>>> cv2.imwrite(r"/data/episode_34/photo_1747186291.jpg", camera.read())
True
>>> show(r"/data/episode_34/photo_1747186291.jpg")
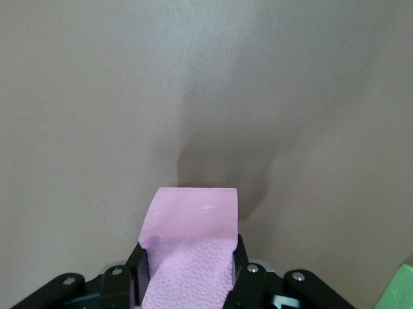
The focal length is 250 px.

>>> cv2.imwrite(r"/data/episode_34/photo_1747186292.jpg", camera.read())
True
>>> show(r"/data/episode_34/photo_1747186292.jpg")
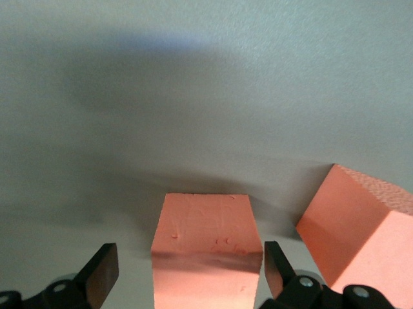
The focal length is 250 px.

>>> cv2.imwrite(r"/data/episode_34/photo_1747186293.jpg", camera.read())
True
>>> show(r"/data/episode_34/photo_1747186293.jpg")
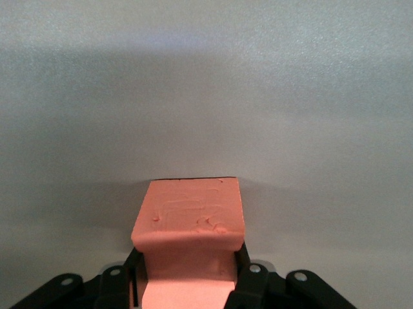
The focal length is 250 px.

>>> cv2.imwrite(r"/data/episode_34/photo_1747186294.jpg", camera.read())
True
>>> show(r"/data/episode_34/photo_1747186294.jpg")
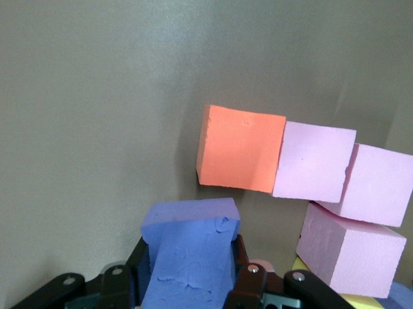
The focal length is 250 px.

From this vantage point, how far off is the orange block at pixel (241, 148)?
19.2 centimeters.
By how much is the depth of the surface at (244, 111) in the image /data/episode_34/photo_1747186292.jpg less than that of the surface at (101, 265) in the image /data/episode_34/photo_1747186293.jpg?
4.5 centimeters.
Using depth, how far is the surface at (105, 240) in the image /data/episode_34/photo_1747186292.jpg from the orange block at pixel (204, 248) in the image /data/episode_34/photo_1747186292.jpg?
10.4 centimeters.
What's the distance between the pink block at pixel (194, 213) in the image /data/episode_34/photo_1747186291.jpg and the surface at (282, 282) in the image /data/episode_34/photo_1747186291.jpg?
6.9 centimeters.
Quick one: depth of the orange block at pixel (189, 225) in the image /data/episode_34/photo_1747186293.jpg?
12.9 centimeters.
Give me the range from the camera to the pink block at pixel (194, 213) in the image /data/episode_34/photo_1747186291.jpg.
16.2 centimeters.
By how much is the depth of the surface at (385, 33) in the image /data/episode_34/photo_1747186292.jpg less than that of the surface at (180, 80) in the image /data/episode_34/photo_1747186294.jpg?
8.9 centimeters.
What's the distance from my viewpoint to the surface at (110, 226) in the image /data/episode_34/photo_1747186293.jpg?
19.6 centimeters.
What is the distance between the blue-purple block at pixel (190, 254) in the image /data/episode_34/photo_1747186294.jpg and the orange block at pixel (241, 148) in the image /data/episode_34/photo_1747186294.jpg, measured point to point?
8.6 centimeters.
